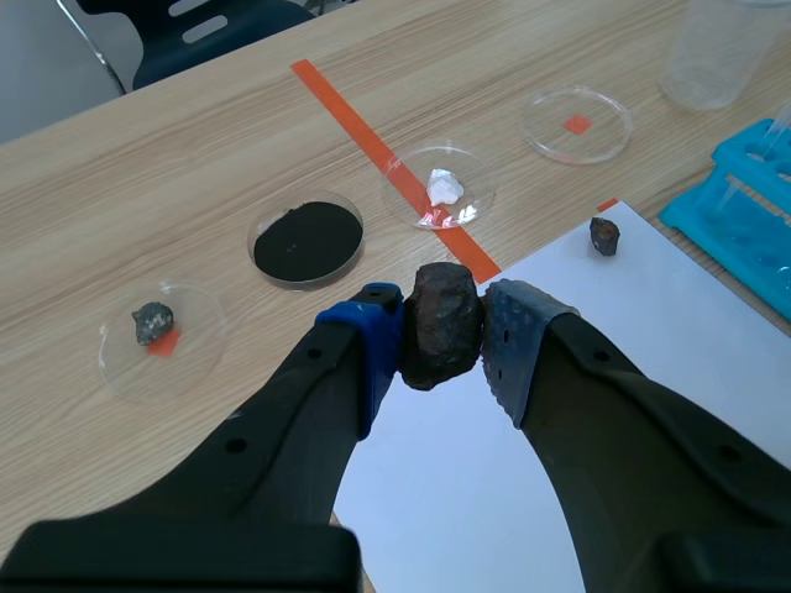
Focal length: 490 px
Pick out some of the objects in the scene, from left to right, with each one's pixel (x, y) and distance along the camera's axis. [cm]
clear petri dish: [136, 374]; 32.5 cm
gray rock: [153, 320]; 32.5 cm
dark chair: [166, 53]; 104.0 cm
petri dish with black powder: [313, 242]; 37.0 cm
white crumpled piece: [441, 188]; 37.6 cm
white paper sheet: [443, 493]; 27.5 cm
orange tape strip: [457, 241]; 36.6 cm
clear petri dish: [477, 179]; 39.7 cm
clear petri dish: [574, 125]; 42.2 cm
clear plastic cup: [719, 46]; 38.1 cm
blue test tube rack: [740, 215]; 34.1 cm

